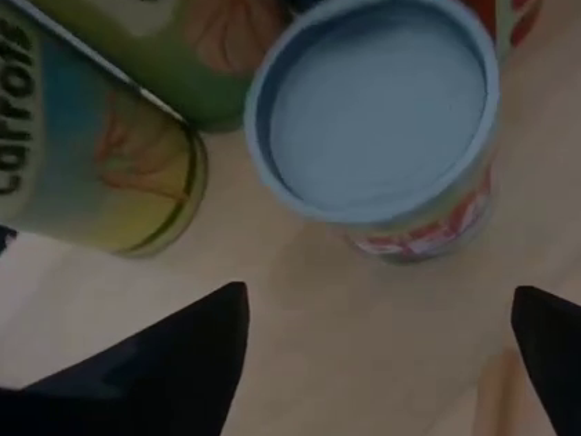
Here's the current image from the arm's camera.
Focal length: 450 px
> Find which of the spot at (326, 337) and the spot at (289, 135) lies farther from the camera.
the spot at (326, 337)
> Find which of the spot at (326, 170) and the spot at (28, 220) lies farther from the camera.
the spot at (28, 220)
> Find which of the spot at (331, 327) and the spot at (164, 200) lies farther from the camera.
the spot at (164, 200)
> In this picture, how far from the camera is the spot at (515, 196)?
5 inches
> In three-dimensional space, how far apart are the spot at (164, 200) and the spot at (326, 170)?
3 inches
> How far is the spot at (515, 196) located from the spot at (28, 220)?
6 inches
